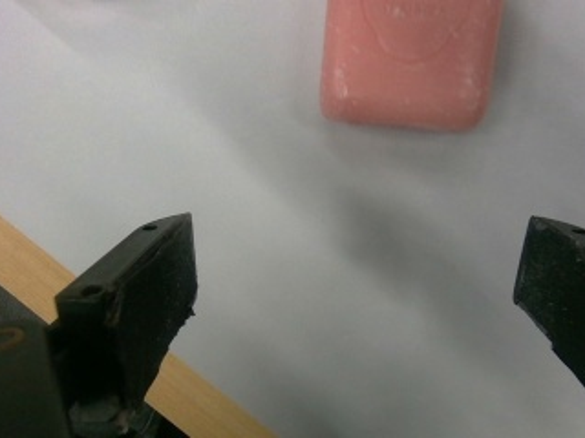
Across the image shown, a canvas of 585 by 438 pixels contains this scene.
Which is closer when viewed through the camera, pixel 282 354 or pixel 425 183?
pixel 425 183

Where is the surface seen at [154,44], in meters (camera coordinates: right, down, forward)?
(-0.054, -0.068, 0.158)

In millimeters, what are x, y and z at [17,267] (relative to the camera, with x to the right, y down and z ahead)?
(-126, 22, 189)

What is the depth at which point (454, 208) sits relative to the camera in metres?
0.152

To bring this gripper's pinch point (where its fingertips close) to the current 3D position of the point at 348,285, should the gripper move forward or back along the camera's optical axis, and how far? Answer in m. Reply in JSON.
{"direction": "forward", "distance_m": 0.052}

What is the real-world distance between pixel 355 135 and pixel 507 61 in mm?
61

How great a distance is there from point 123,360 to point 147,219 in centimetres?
11.2

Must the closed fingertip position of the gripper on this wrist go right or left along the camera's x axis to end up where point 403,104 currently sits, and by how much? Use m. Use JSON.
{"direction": "right", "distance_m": 0.019}

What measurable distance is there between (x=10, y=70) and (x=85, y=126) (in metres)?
0.038

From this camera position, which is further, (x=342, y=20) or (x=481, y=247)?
(x=481, y=247)

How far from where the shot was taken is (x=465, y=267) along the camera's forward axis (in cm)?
15.5

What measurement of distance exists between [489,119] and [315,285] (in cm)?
9.4

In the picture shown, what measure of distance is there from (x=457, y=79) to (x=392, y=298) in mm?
88

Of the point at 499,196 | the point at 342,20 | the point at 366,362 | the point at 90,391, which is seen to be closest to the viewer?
the point at 90,391

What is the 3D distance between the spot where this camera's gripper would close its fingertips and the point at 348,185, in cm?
4.9

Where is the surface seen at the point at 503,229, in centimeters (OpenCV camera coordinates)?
(8.3, 0.4, 15.0)

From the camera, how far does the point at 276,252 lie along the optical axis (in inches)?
6.54

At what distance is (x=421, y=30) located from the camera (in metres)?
0.115

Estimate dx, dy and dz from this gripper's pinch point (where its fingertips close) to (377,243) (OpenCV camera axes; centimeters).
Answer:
(1.9, 0.4, 4.7)

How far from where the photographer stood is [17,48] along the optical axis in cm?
16.7

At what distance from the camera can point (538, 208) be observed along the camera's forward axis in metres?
0.147

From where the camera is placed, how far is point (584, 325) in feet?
0.241

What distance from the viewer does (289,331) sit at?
6.77 inches

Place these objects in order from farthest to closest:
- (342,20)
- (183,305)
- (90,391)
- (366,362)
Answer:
(366,362) → (342,20) → (183,305) → (90,391)

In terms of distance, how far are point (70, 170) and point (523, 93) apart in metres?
0.184

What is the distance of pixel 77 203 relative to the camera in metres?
0.176

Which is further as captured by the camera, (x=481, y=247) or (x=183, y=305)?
(x=481, y=247)
